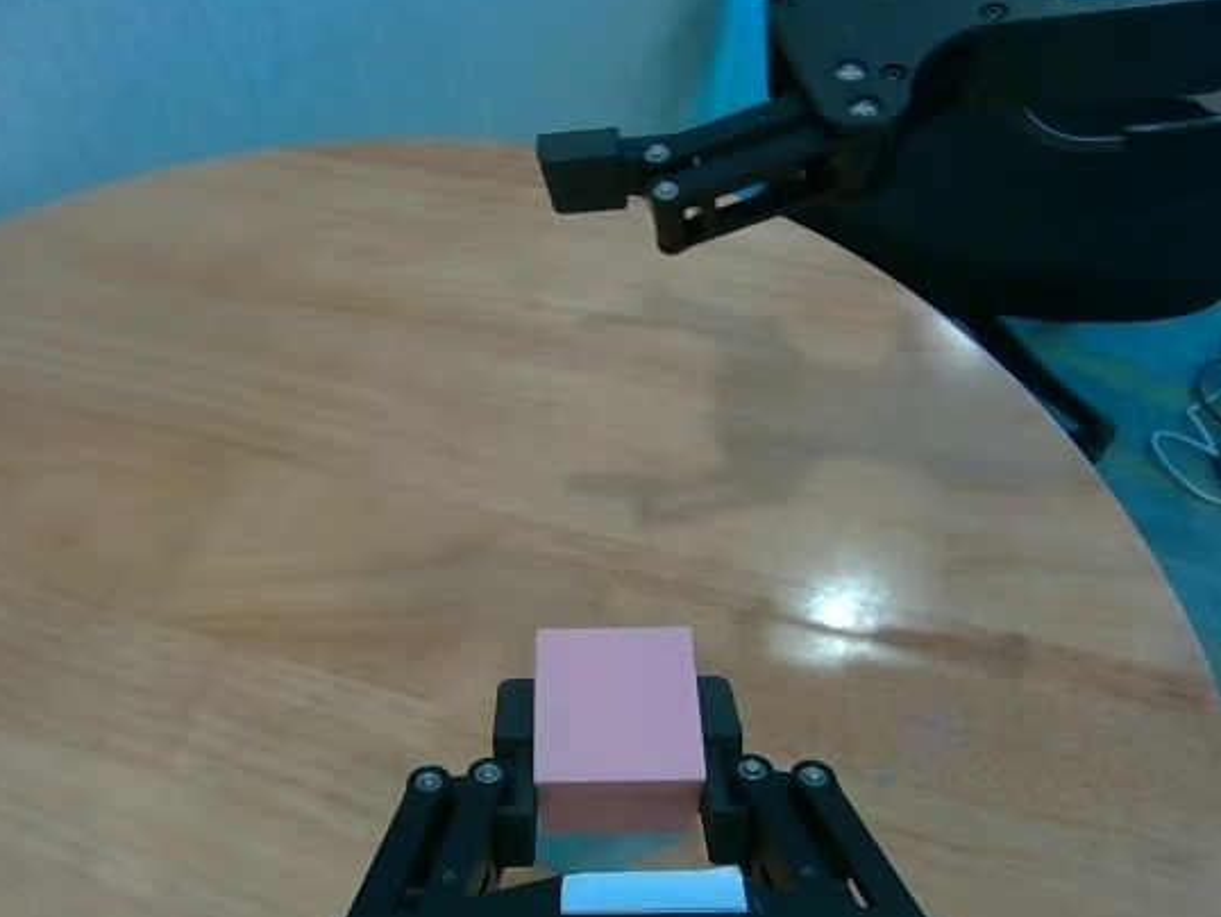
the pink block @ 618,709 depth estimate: 16.1 cm
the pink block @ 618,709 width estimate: 2.9 cm
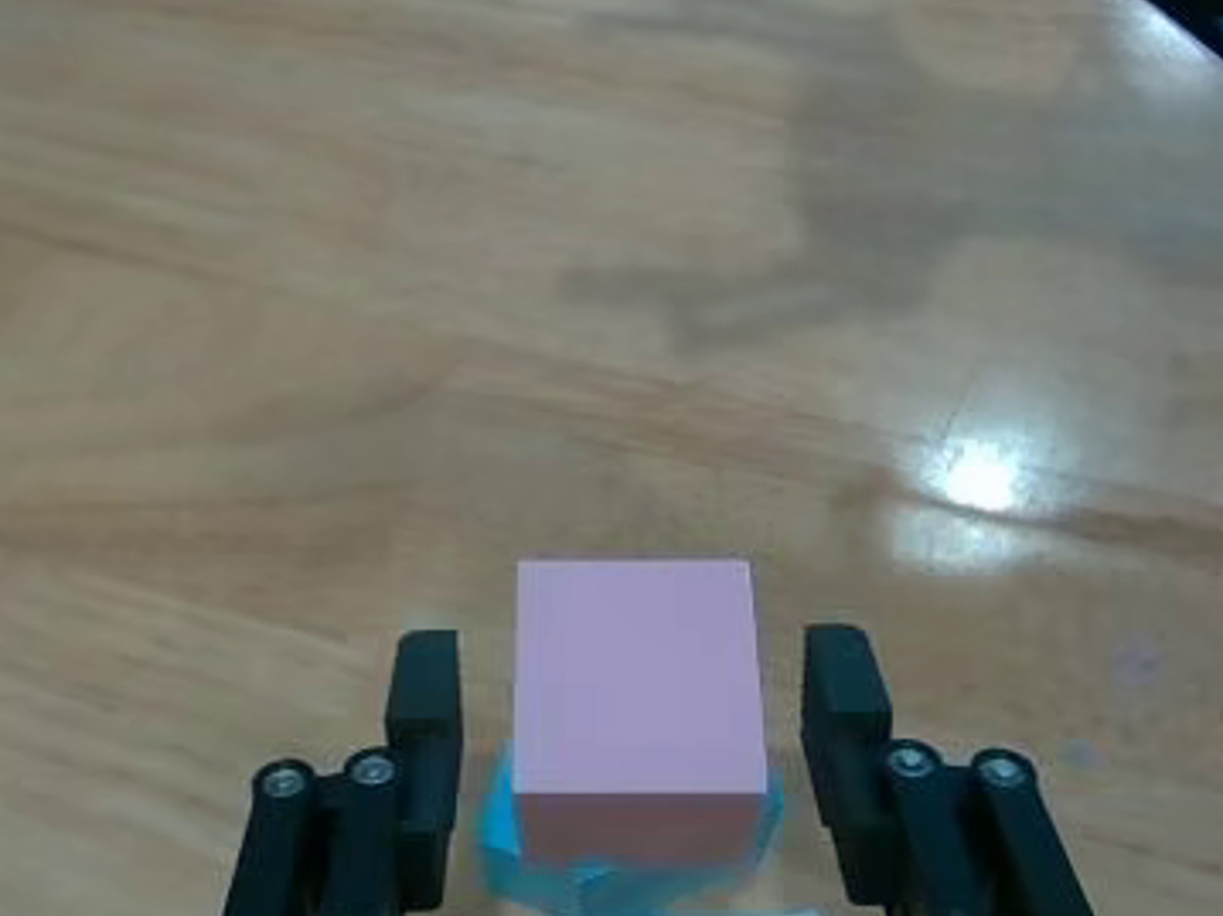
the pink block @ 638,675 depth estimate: 16.2 cm
